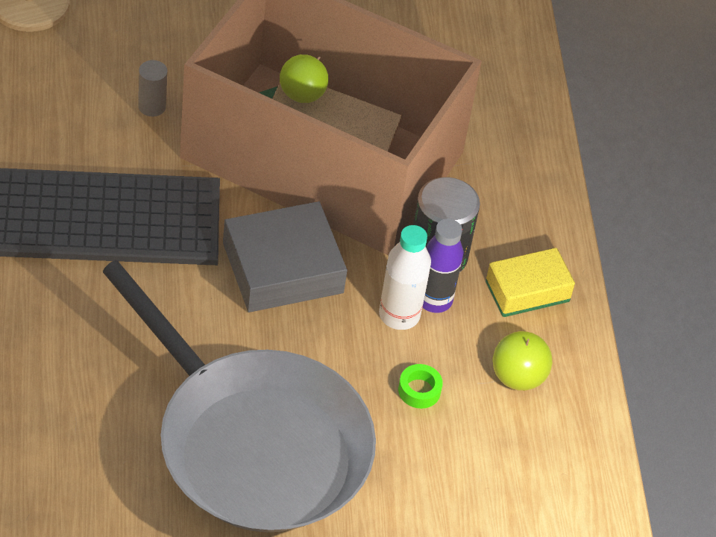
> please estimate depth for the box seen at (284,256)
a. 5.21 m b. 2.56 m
b
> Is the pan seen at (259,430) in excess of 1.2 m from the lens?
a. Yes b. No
a
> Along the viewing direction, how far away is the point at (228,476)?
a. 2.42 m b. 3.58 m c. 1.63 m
a
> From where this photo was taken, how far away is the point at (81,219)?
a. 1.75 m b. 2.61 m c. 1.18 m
b
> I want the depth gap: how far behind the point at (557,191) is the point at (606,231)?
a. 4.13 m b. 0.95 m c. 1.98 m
b
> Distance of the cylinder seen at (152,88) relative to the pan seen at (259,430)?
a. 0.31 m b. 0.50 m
b
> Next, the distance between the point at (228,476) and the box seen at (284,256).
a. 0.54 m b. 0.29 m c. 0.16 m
b
